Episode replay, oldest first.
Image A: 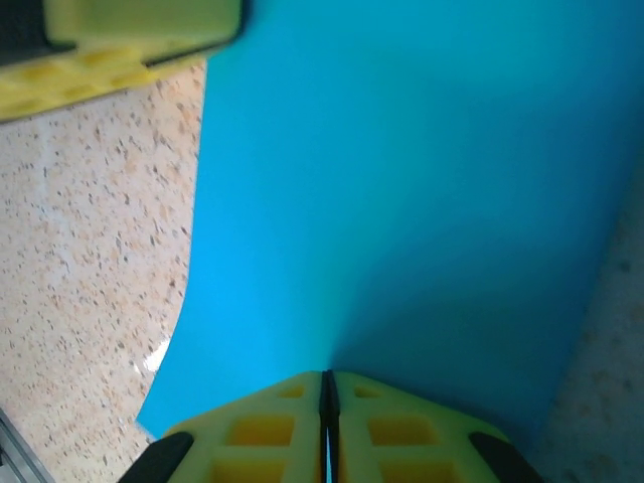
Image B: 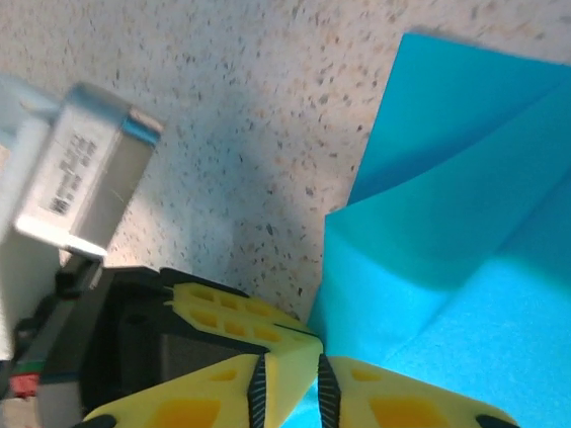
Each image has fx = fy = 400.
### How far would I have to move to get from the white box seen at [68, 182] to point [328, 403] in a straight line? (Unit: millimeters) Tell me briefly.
Best guess: 80 millimetres.

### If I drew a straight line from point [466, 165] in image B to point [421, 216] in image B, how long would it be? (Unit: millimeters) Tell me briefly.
Straight line: 21 millimetres.

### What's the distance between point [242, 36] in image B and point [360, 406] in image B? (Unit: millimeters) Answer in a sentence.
My estimate is 153 millimetres.

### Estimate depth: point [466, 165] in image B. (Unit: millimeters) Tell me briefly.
117 millimetres, roughly.

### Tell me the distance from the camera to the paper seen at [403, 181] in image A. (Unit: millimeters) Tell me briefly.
75 millimetres from the camera.

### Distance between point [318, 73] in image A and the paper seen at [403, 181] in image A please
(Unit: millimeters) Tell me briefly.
Best guess: 29 millimetres.

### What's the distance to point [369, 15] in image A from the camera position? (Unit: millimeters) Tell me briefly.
Approximately 72 millimetres.

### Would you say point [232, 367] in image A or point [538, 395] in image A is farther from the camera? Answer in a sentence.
Point [232, 367] in image A lies farther out.

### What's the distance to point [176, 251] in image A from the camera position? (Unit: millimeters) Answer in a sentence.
Its depth is about 119 millimetres.

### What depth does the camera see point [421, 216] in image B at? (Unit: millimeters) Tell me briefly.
Roughly 128 millimetres.

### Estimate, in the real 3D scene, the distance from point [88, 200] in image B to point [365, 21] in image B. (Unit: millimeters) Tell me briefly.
Around 105 millimetres.

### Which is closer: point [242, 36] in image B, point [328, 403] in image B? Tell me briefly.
Looks like point [328, 403] in image B.

